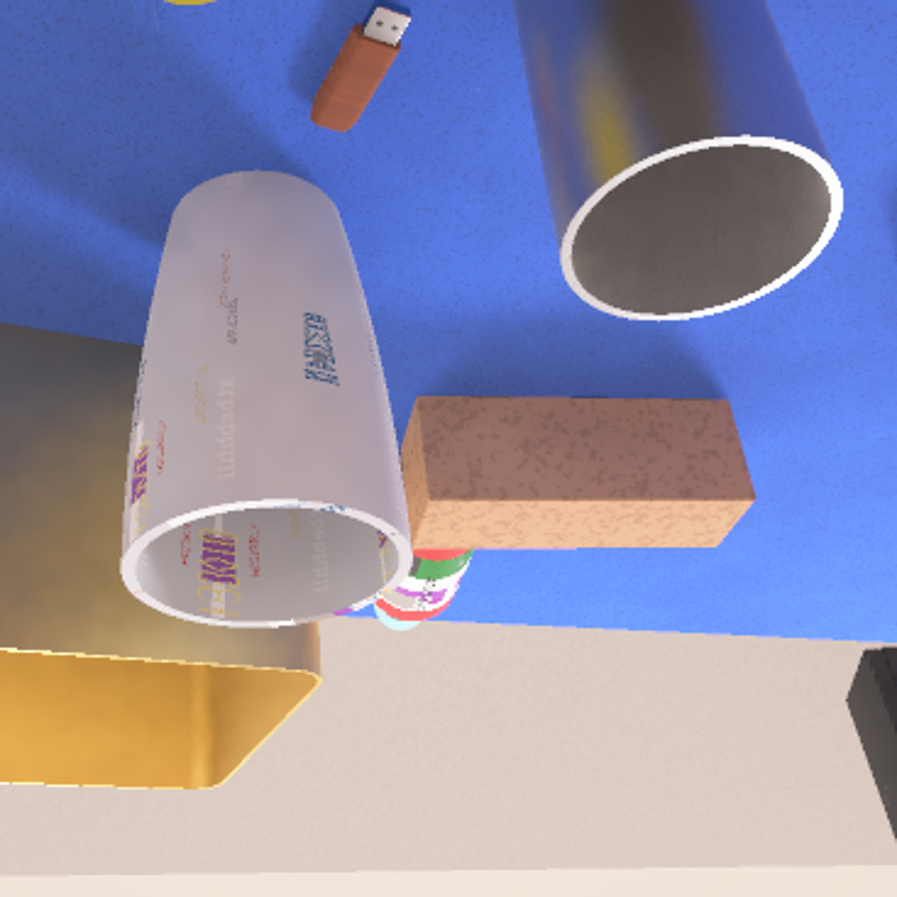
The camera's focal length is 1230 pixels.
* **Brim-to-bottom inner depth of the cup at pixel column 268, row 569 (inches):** 5.5
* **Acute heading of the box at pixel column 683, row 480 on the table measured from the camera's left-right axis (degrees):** 11
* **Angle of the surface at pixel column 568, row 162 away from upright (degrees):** 1
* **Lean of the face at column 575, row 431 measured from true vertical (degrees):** 0
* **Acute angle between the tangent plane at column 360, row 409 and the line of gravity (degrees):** 3
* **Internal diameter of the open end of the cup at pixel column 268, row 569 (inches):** 3.3
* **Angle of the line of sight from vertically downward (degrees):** 60
